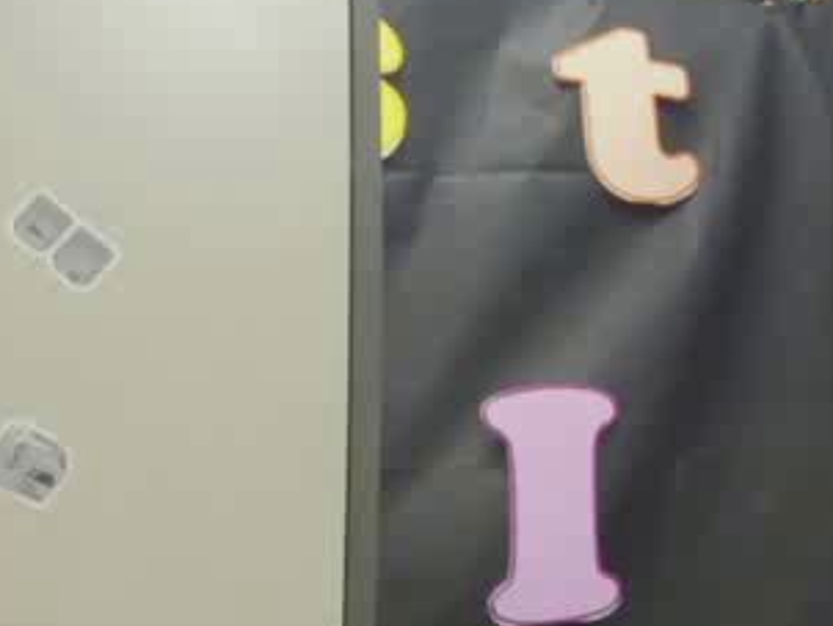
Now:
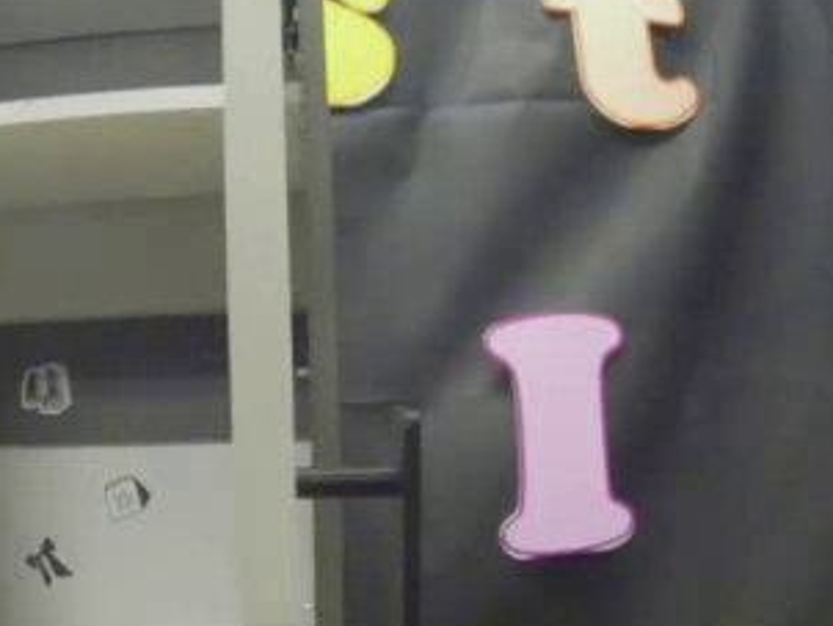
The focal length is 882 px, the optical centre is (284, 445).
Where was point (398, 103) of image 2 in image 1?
[407, 167]
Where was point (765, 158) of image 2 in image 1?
[762, 236]
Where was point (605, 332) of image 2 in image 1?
[600, 406]
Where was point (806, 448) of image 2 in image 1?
[789, 521]
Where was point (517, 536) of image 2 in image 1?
[505, 605]
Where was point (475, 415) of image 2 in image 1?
[468, 485]
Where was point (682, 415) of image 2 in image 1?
[671, 489]
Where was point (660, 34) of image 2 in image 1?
[666, 108]
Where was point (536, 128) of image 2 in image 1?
[541, 199]
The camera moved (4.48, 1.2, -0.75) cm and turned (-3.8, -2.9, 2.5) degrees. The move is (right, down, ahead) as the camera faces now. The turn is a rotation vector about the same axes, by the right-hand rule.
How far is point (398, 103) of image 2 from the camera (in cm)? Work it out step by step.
In image 1: (407, 167)
Lens distortion: too large to triangulate
Estimated depth: about 101.6 cm
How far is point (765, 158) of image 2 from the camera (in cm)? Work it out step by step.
In image 1: (762, 236)
Lens distortion: too large to triangulate
Estimated depth: about 99.4 cm
